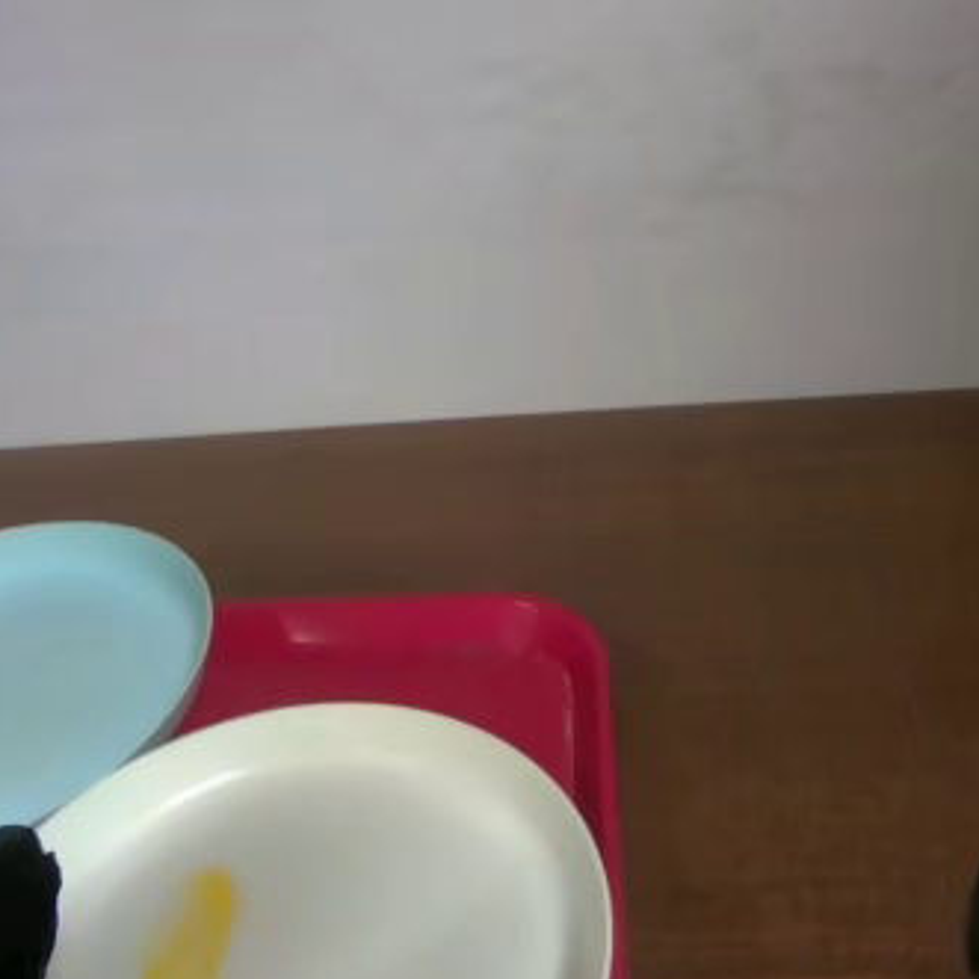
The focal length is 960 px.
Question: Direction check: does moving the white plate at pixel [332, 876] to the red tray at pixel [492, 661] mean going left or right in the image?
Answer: right

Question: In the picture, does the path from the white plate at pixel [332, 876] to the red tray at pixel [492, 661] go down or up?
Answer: up

